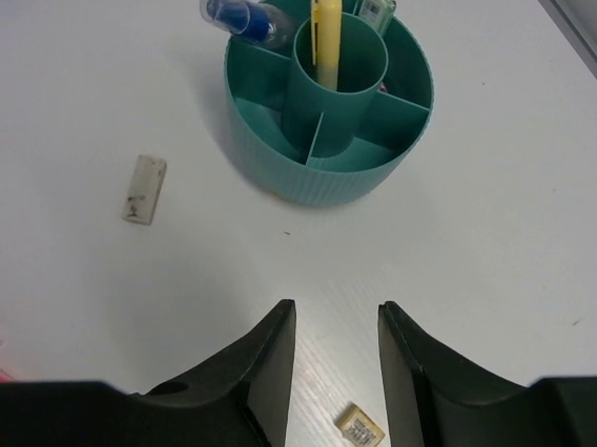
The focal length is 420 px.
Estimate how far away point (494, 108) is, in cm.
42.8
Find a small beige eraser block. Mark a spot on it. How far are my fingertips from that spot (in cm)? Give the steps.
Where the fingertips would meet: pixel (336, 310), depth ≈ 14.9 cm
Small beige eraser block: pixel (355, 426), depth ≈ 32.2 cm
Ahead = object depth - fingertip depth = 32.2 - 14.9 = 17.3 cm
Right of the fingertips ≈ 1.2 cm
Down from the fingertips ≈ 11.6 cm
Straight-line distance = √(ahead² + right² + down²) = √(17.3² + 1.2² + 11.6²) = 20.9 cm
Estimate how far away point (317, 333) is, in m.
0.337
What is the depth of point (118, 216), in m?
0.322
